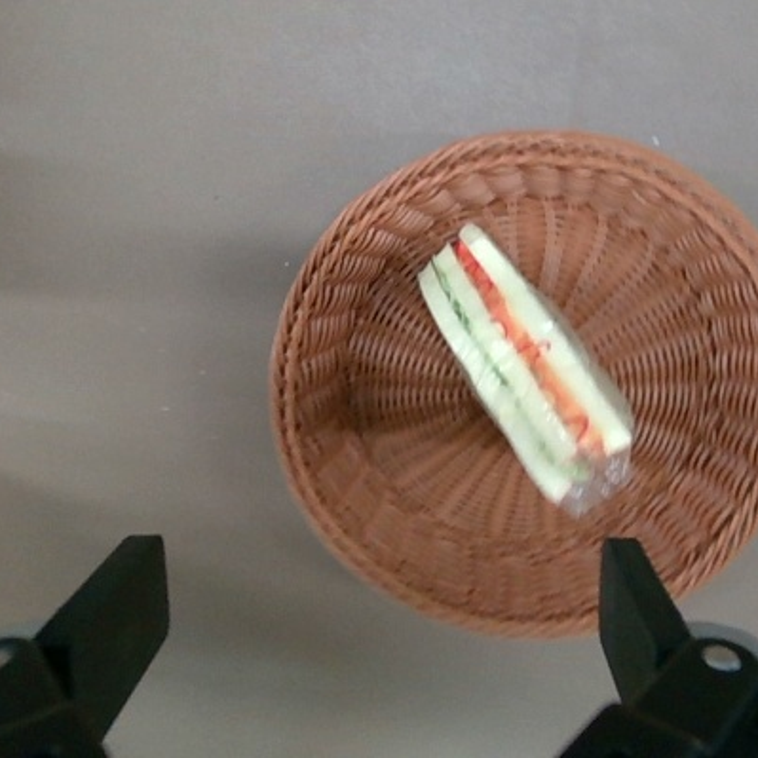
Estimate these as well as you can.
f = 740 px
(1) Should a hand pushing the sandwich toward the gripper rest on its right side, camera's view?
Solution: yes
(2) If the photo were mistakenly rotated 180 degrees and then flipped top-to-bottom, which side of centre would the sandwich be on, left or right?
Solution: left
